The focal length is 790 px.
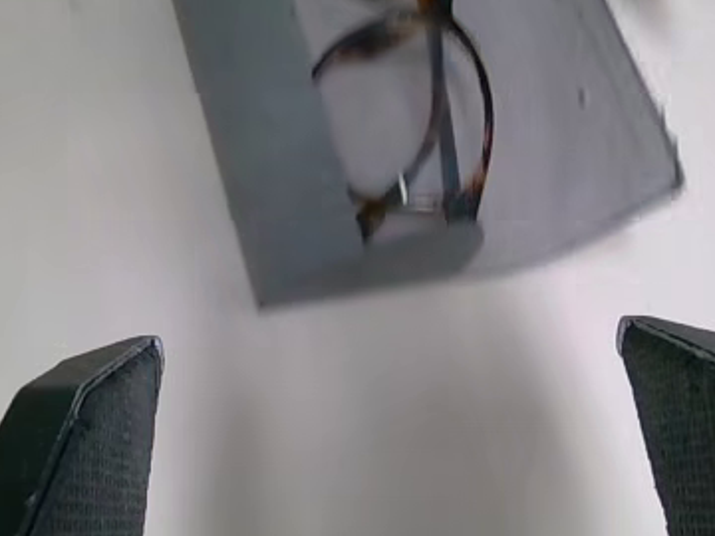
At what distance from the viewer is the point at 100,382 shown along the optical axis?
0.251 ft

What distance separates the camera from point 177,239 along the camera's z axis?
0.182 meters

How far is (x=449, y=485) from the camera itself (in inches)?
7.18

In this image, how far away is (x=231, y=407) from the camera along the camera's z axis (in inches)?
6.70

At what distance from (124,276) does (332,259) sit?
1.84 inches

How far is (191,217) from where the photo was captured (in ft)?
0.612

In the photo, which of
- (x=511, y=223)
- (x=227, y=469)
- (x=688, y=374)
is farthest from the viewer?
(x=511, y=223)

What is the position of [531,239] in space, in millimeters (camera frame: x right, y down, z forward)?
(47, -8, 219)

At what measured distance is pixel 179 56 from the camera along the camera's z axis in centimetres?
20.3

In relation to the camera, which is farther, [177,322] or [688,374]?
[177,322]

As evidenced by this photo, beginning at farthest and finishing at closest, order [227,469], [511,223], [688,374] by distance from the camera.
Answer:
[511,223], [227,469], [688,374]

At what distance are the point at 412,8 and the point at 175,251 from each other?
102mm

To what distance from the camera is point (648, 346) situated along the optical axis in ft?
0.319

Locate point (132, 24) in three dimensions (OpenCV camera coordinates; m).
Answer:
(-0.058, -0.062, 0.201)

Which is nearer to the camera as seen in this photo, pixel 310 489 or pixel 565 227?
pixel 310 489

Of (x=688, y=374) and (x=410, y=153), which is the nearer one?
(x=688, y=374)

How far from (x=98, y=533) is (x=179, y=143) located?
134 mm

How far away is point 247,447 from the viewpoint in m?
0.168

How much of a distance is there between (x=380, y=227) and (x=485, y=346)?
1.89 inches

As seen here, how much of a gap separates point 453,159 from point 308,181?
5.0 centimetres

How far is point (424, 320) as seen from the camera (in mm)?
200

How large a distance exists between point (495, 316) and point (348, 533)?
70mm

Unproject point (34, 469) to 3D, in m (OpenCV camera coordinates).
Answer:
(-0.027, 0.017, 0.064)
